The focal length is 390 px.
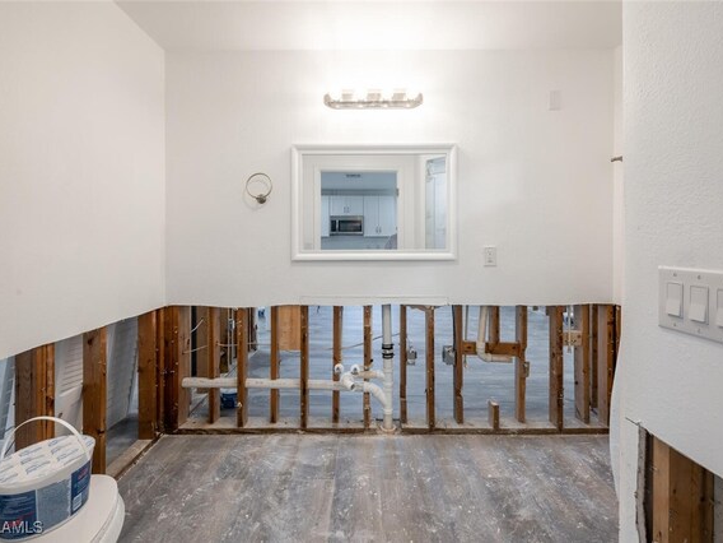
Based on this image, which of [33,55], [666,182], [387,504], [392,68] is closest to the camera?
[666,182]

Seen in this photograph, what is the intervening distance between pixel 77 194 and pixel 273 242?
3.11 feet

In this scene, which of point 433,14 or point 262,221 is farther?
point 262,221

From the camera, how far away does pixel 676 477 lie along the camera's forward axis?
646 mm

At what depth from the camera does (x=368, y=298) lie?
2.28m

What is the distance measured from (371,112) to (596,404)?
86.6 inches

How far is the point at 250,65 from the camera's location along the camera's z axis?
223 cm

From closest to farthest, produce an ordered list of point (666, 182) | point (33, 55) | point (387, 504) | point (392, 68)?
point (666, 182) < point (33, 55) < point (387, 504) < point (392, 68)

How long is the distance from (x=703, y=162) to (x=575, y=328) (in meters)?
2.05

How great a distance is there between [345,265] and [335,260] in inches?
2.6

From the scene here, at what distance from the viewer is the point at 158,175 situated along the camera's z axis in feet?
7.25

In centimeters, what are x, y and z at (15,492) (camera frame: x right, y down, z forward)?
(-97, 62, 110)

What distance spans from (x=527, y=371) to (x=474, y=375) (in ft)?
3.23

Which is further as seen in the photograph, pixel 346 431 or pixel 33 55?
pixel 346 431

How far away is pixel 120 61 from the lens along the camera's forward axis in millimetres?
1868

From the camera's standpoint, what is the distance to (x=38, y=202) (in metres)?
1.39

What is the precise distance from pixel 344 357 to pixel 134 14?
110 inches

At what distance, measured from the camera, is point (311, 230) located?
2280mm

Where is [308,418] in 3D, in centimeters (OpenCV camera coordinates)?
(-32, 89, 238)

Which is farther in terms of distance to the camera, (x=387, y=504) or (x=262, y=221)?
(x=262, y=221)

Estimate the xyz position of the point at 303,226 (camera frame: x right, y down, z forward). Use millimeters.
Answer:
(-335, -262, 2275)

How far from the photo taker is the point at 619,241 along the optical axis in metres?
2.18

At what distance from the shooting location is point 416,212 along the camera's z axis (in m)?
2.27
